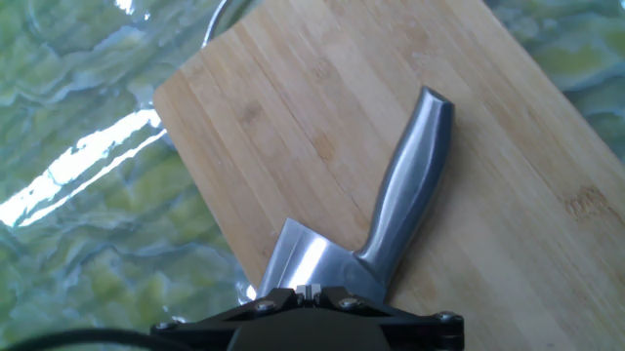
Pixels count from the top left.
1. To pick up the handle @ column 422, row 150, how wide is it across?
3.0cm
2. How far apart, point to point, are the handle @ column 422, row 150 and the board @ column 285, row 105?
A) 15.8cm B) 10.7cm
B
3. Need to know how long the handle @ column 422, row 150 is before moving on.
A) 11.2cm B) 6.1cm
A
